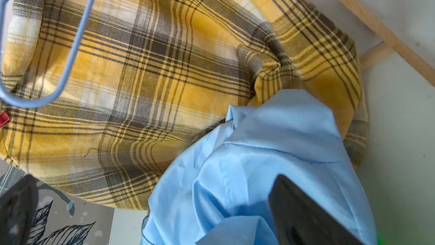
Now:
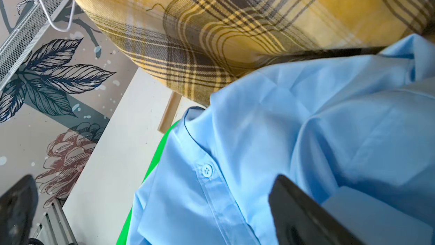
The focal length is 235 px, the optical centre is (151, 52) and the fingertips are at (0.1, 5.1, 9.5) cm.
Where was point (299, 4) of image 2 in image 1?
[171, 111]
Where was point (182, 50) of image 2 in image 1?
[116, 174]
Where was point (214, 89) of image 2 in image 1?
[150, 192]
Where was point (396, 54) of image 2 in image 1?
[229, 118]
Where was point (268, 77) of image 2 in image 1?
[178, 165]
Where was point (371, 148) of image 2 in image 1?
[228, 185]
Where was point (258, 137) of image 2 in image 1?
[184, 214]
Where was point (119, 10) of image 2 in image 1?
[63, 166]
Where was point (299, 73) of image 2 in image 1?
[193, 153]
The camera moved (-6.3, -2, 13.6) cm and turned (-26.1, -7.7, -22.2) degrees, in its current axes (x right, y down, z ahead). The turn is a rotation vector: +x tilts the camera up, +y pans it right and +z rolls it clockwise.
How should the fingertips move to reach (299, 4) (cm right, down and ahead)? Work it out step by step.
Match in image 1: (171, 111)
Lens distortion: small
Without the rotation = (171, 111) rotated by (26.1, 7.7, 22.2) degrees = (199, 14)
Disparity in x = 199 - 299 = -100 px
Pixels from centre = 199 - 151 = 48 px
Depth = (focal length * move right - pixels from centre * move ahead) / disparity = (235 * (-6.3) - 48 * 13.6) / (-100) = (-1480.5 - 652.8) / (-100) = -2133.3 / (-100) = 21.3 cm
Right of the camera: about 13.4 cm
Down from the camera: about -4.1 cm
From the fingertips = (right, down, depth) - fingertips = (13.4, -4.1, 21.3) - (0.1, 5.1, 9.5) = (13.3, -9.2, 11.8) cm
Would the fingertips close on that exact spot? no
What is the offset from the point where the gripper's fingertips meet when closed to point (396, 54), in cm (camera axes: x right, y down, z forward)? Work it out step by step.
Match in image 1: (229, 118)
Lens distortion: small
Without the rotation = (229, 118) rotated by (26.1, 7.7, 22.2) degrees = (250, 43)
Disparity in x = 250 - 396 = -146 px
Pixels from centre = 250 - 151 = 99 px
Depth = (focal length * move right - pixels from centre * move ahead) / disparity = (235 * (-6.3) - 99 * 13.6) / (-146) = (-1480.5 - 1346.4) / (-146) = -2826.9 / (-146) = 19.4 cm
Right of the camera = (x - centre x) * depth / focal length = (396 - 151) * 19.4 / 235 = 20.2 cm
Down from the camera = (y - centre y) * depth / focal length = (54 - 52) * 19.4 / 235 = 0.2 cm
From the fingertips = (right, down, depth) - fingertips = (20.2, 0.2, 19.4) - (0.1, 5.1, 9.5) = (20.1, -4.9, 9.9) cm
Would the fingertips close on that exact spot? no
